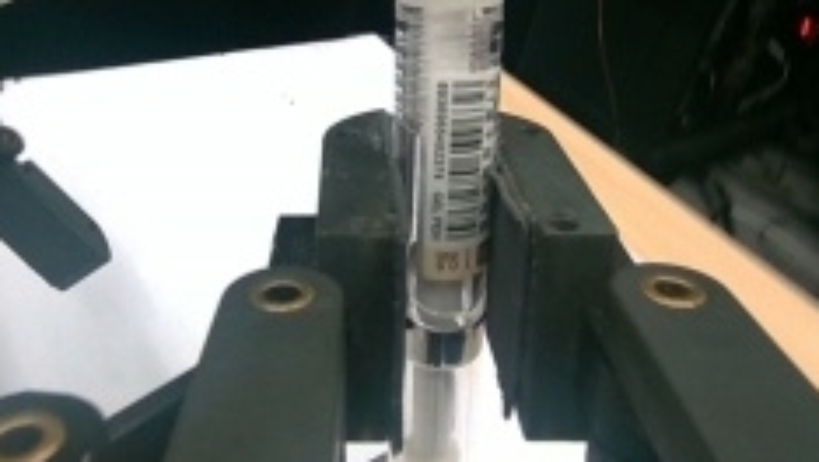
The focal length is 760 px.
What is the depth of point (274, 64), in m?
0.504
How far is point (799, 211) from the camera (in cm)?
192.8
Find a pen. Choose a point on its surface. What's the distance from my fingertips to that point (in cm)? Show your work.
Where the fingertips would meet: at (422, 176), depth ≈ 11.2 cm
Pen: at (456, 29), depth ≈ 8.7 cm
Forward = object depth − fingertip depth = 8.7 − 11.2 = -2.5 cm
Right of the fingertips ≈ 0.2 cm
Down from the fingertips ≈ -1.8 cm
Straight-line distance = √(forward² + right² + down²) = √((-2.5)² + 0.2² + (-1.8)²) = 3.1 cm
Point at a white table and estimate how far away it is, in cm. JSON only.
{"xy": [183, 134], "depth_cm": 41.5}
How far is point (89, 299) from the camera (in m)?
0.307
